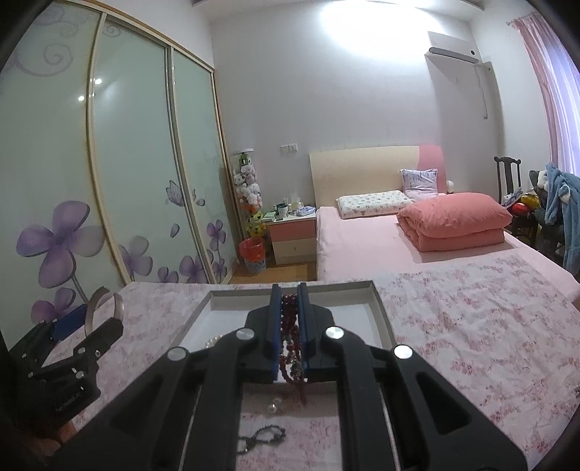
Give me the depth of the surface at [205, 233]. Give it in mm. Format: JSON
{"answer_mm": 1761}

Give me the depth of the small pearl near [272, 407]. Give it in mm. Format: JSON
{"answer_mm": 203}

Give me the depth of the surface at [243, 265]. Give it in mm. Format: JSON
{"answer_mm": 2360}

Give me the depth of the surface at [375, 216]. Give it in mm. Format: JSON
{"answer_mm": 1737}

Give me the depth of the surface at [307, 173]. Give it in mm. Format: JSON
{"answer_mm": 2238}

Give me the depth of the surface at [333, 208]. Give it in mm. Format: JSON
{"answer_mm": 2160}

